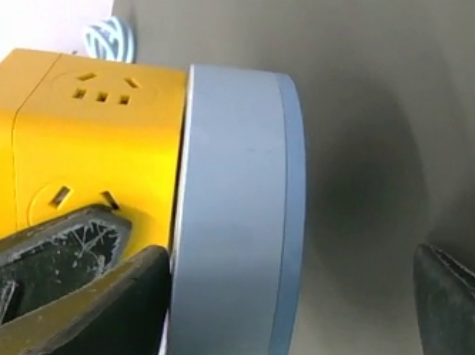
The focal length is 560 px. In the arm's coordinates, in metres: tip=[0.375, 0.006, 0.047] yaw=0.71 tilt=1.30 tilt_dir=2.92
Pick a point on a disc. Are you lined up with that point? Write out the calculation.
Disc: at (241, 183)
Spot straight below the gripper: (402, 250)
Offset right in the image ≈ 0.018 m (measured in the arm's xy plane; from this camera angle, the point appears left of the landing spot)
Offset up in the image ≈ 0.018 m
Image right, in the arm's axes = (cos(yaw), sin(yaw)) = (cos(0.71), sin(0.71)) = (0.758, 0.652)
Image up, in the arm's axes = (-sin(yaw), cos(yaw)) = (-0.652, 0.758)
Move = offset right · image right + offset up · image up = 0.018 · (0.758, 0.652) + 0.018 · (-0.652, 0.758) = (0.002, 0.025) m
New position = tip + move = (0.375, 0.006) + (0.002, 0.025) = (0.377, 0.031) m
Length of the move = √(0.002² + 0.025²) = 0.025 m
Lined up (within 0.02 m)? 0.025 ≥ 0.02, so no
